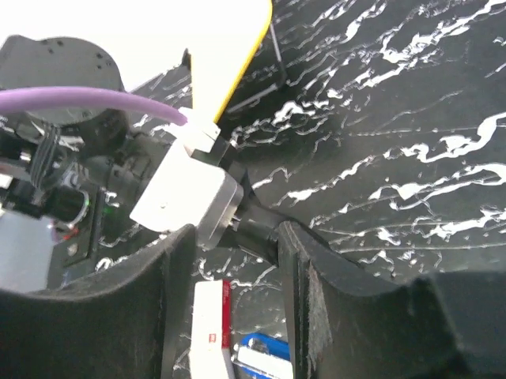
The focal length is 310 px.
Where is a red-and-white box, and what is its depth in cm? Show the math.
Location: (209, 347)
Edges: (191, 330), (229, 329)
Span in the image = sqrt((229 - 191)**2 + (330 - 329)**2) = 38 px
True span ~ 4.1 cm
Distance from the camera = focal length * true span / span in the image = 310 * 4.1 / 38 = 33.4 cm
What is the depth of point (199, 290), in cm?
34.6
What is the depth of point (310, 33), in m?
0.449
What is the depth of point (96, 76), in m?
0.167
